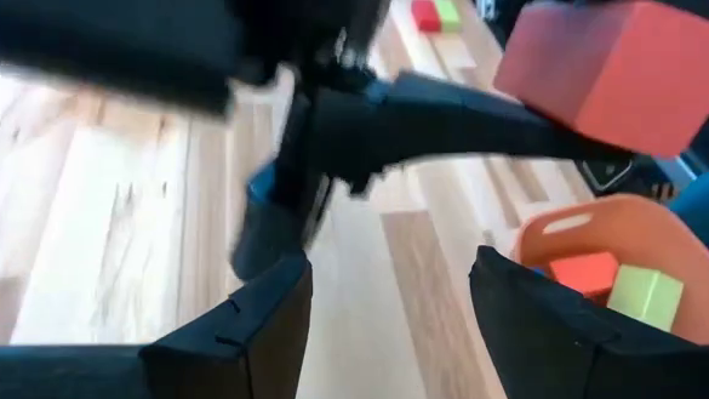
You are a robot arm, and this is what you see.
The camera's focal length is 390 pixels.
depth order the point at 181,172 vs the red block at pixel 623,61 - farther	The point at 181,172.
the point at 681,143 depth (from camera)	0.09 metres.
the point at 343,271 distance from lens	0.31 metres.
